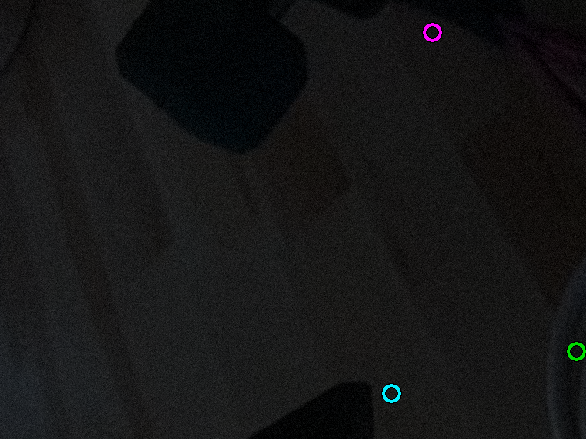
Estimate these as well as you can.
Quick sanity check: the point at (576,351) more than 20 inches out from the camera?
no

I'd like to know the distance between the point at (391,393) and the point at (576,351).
I get 3.1 inches.

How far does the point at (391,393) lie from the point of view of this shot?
It's roughly 12.1 inches from the lens.

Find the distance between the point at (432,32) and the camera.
It's roughly 13.8 inches from the lens.

